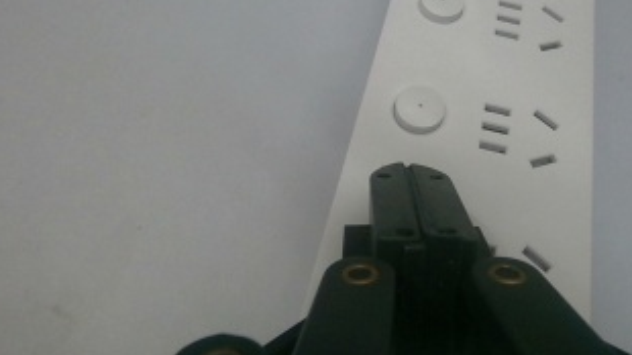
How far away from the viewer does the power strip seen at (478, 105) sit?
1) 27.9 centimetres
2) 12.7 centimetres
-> 2)
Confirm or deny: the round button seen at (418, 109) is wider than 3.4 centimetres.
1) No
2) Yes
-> 1)
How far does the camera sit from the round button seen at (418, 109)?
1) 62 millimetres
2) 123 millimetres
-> 2)
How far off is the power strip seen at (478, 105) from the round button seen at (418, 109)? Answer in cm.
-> 1.8 centimetres
